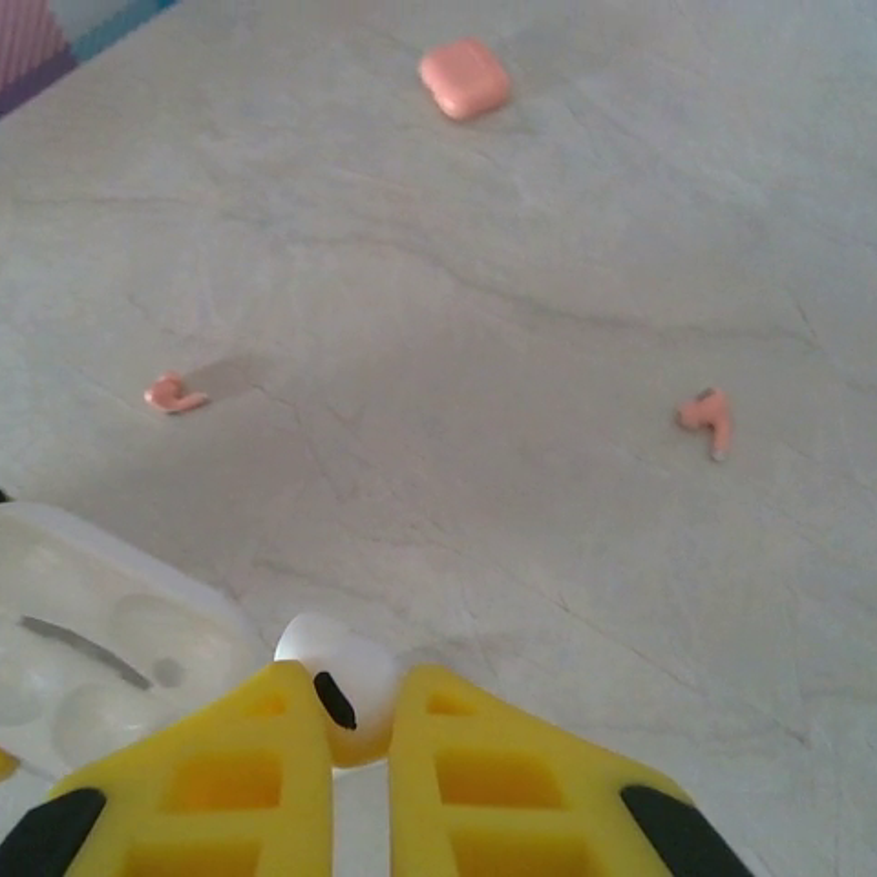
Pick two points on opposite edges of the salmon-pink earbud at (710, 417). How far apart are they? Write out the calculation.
Physical size ≈ 2.4 cm
Edge pixels: (693, 399), (730, 439)
Size in pixels = √((730 − 693)² + (439 − 399)²) = 54 px
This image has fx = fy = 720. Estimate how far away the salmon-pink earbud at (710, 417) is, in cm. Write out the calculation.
Depth = focal length × physical size ÷ size in pixels = 720 × 2.4 ÷ 54 = 32.0 cm
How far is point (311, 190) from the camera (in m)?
0.448
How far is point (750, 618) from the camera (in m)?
0.293
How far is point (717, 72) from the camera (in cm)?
43.8
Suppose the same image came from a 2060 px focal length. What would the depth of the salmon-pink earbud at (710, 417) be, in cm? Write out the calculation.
Depth = focal length × physical size ÷ size in pixels = 2060 × 2.4 ÷ 54 = 91.6 cm
